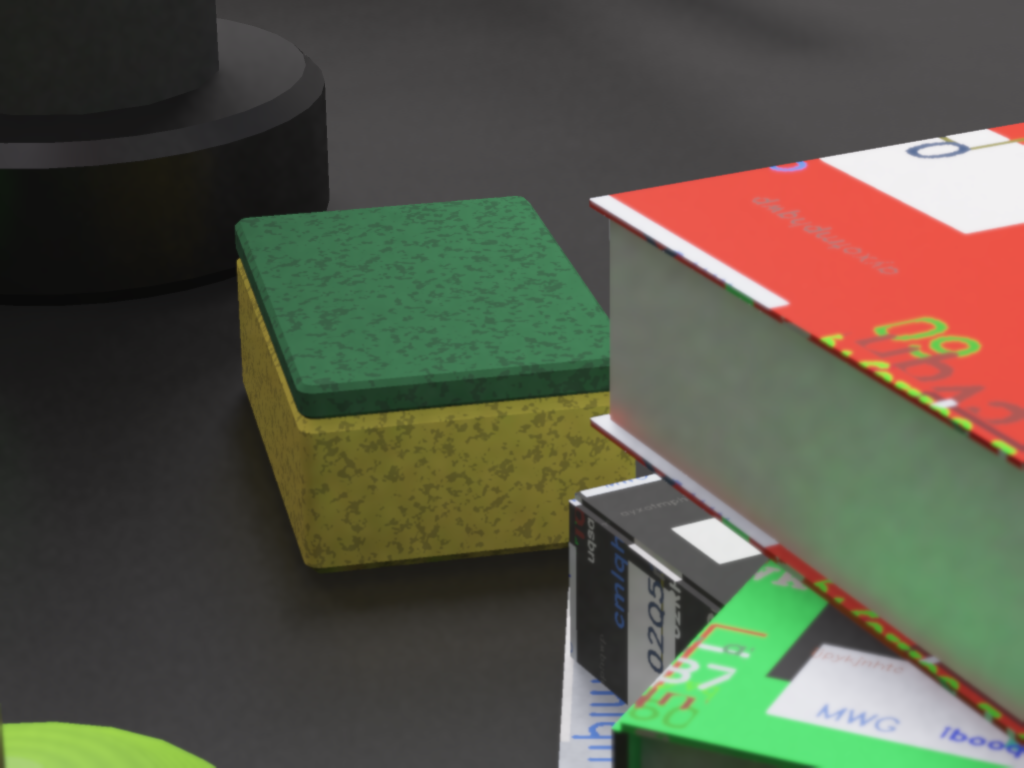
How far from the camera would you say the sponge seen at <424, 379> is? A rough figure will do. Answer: Somewhere near 47 cm.
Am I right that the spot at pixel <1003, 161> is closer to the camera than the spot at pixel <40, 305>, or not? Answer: Yes.
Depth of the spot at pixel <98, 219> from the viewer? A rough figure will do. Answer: Estimated at 59 cm.
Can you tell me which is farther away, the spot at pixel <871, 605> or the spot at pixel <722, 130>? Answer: The spot at pixel <722, 130> is the farther one.
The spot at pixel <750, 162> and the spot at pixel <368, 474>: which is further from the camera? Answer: The spot at pixel <750, 162> lies farther out.
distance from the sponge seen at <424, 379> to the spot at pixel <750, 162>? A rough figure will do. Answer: The distance is about 23 cm.
